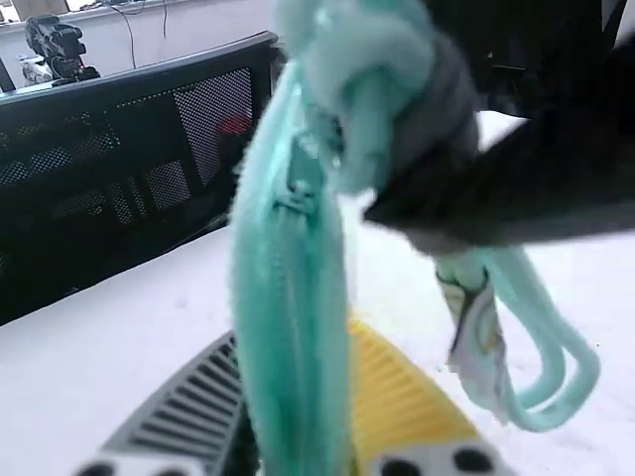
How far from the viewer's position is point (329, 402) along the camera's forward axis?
89mm

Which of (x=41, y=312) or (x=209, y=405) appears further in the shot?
(x=41, y=312)

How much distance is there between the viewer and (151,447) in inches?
3.08

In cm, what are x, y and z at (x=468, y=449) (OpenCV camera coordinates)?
(2.5, 3.5, 7.5)

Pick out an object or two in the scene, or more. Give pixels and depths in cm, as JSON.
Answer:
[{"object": "wall", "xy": [203, 24], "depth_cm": 190.9}]

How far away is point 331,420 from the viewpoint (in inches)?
3.50

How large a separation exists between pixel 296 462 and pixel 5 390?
0.414 metres

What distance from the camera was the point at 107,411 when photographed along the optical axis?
1.138ft

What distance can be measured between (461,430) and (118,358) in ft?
1.255

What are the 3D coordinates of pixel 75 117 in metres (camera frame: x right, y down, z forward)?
(-0.248, -0.126, 0.462)

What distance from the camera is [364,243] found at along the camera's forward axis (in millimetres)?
493

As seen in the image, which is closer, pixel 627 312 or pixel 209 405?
pixel 209 405

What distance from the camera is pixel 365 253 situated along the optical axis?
0.474 metres

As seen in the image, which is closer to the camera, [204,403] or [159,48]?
[204,403]

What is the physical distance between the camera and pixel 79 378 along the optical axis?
0.386m

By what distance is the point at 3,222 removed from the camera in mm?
507

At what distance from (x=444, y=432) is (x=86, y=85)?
482 mm

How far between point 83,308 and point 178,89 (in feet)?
0.873
